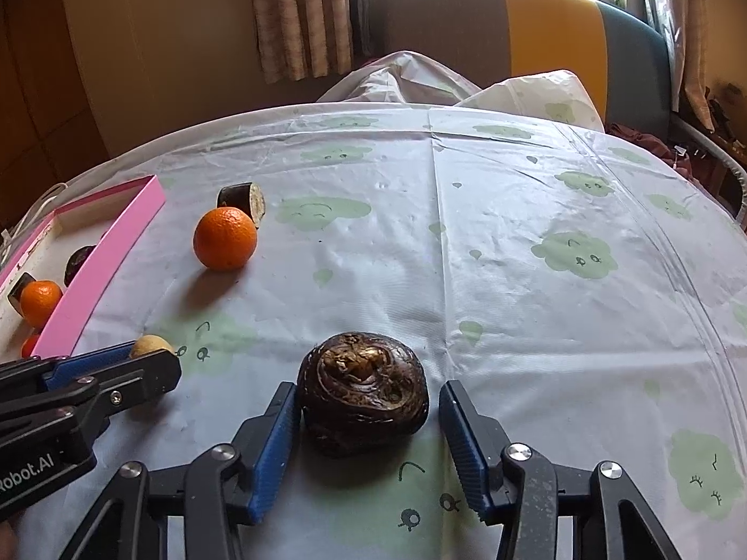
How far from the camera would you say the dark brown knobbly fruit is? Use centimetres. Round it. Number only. 10
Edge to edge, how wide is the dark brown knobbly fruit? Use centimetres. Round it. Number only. 4
